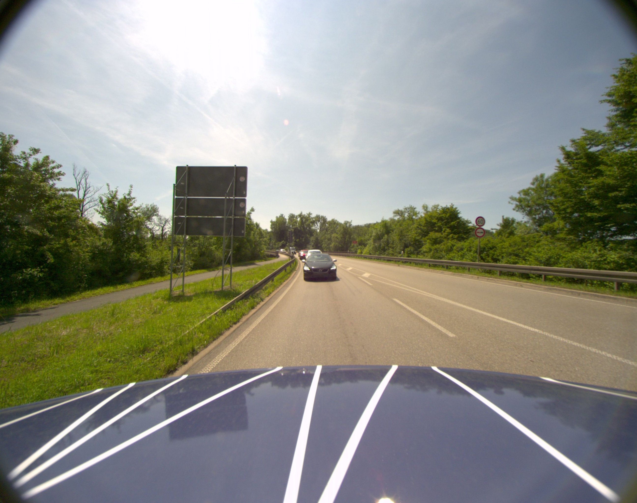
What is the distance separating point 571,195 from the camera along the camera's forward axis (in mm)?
9717

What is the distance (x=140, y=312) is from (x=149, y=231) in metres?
11.2

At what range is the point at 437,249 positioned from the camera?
65.0 ft

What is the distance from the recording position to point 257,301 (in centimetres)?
702

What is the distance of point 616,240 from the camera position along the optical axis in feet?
30.3

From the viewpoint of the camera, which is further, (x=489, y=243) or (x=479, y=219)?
(x=489, y=243)

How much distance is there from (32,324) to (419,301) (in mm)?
12133

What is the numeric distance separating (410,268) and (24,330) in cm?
1926

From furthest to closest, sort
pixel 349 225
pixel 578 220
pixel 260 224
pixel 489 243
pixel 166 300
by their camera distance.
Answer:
pixel 349 225 > pixel 260 224 > pixel 489 243 > pixel 578 220 > pixel 166 300

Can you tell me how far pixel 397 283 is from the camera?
10897 mm

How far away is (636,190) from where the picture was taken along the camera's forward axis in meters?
7.29

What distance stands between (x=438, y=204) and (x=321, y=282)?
1086 inches

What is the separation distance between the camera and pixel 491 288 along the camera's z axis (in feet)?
29.6

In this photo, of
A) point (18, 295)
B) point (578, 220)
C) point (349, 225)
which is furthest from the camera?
point (349, 225)

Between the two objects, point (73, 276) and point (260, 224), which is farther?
point (260, 224)

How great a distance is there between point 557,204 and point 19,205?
23038 mm

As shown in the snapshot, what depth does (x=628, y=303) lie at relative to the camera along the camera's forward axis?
19.0 ft

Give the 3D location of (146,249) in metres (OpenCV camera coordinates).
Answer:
(-10.64, -0.26, 13.75)

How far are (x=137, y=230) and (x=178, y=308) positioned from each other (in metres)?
11.4

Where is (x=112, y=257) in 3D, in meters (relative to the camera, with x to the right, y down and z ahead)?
(-11.40, 0.20, 12.29)

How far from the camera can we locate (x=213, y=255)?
21.5 metres

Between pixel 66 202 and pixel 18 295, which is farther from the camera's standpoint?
pixel 66 202

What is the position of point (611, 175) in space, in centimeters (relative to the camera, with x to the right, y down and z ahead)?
(1031, -278, 792)
